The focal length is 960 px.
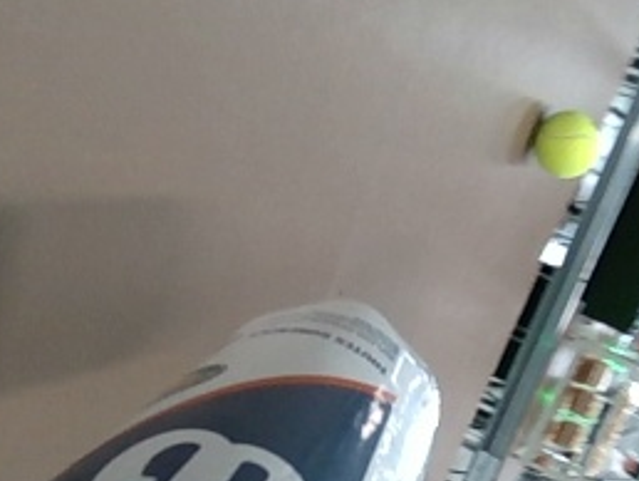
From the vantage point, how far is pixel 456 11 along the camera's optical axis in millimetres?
647

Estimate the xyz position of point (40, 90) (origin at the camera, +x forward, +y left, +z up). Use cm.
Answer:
(33.3, 9.0, 4.8)

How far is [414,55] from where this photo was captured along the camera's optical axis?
0.612 meters

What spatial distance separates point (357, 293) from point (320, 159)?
176 mm

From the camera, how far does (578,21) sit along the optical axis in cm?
95.5

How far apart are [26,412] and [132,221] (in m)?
0.089

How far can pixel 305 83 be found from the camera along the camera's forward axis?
501 mm

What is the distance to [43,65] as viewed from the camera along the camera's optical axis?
0.330 meters

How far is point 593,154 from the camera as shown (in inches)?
38.51

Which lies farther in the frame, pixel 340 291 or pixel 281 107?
pixel 340 291

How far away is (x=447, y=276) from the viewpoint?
92.0cm

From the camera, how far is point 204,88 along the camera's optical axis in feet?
1.373

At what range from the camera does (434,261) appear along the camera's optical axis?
0.852m

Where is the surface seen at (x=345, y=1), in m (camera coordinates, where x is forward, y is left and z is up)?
(0.501, -0.014, 0.117)

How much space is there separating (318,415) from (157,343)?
0.279 meters

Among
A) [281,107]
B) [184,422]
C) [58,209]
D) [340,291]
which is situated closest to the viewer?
[184,422]

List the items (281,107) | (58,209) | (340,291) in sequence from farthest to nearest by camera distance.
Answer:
1. (340,291)
2. (281,107)
3. (58,209)

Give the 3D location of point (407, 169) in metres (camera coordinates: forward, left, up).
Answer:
(0.690, -0.063, 0.048)

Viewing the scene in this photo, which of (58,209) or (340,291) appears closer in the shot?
(58,209)

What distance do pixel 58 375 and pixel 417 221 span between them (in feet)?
1.332

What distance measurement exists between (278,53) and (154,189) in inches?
3.72

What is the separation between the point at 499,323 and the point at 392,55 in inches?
29.67
